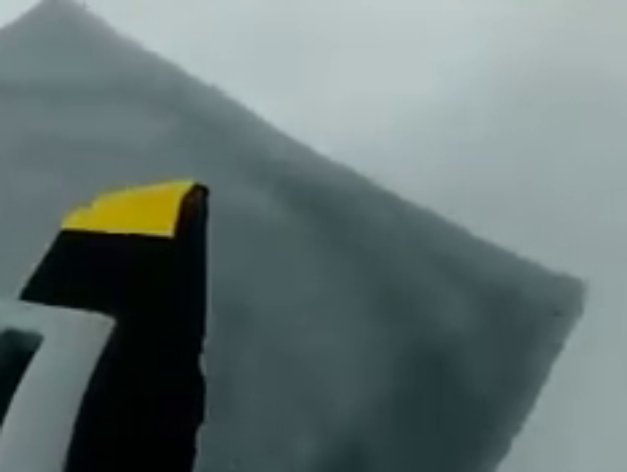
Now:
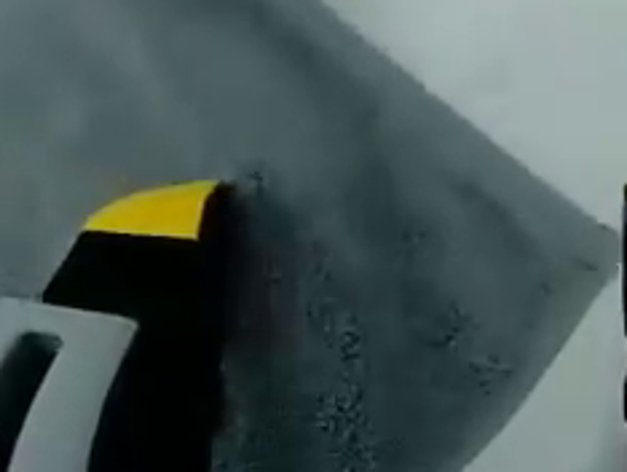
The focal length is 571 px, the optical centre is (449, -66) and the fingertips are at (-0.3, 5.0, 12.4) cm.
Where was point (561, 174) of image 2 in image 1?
[528, 246]
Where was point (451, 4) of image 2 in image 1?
[414, 130]
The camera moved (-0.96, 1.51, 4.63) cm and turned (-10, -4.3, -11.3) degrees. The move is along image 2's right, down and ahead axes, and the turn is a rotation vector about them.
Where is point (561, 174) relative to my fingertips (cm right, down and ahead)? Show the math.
Match in image 1: (528, 246)
Lens distortion: too large to triangulate
Depth by eye: about 14.7 cm
Right of the camera: about 3.2 cm
Down from the camera: about 6.7 cm
Offset = (right, down, depth) - fingertips = (3.2, 6.7, 14.7) - (-0.3, 5.0, 12.4) = (3.5, 1.7, 2.3) cm
Would closing now pinch that exact spot? no
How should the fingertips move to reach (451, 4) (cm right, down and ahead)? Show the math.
Match in image 1: (414, 130)
Lens distortion: too large to triangulate
Depth by eye: about 19.5 cm
Right of the camera = (x - centre x) * depth / focal length = (451 - 449) * 19.5 / 571 = 0.1 cm
Down from the camera = (y - centre y) * depth / focal length = (4 - (-66)) * 19.5 / 571 = 2.4 cm
Offset = (right, down, depth) - fingertips = (0.1, 2.4, 19.5) - (-0.3, 5.0, 12.4) = (0.4, -2.6, 7.1) cm
Would closing now pinch that exact spot? no
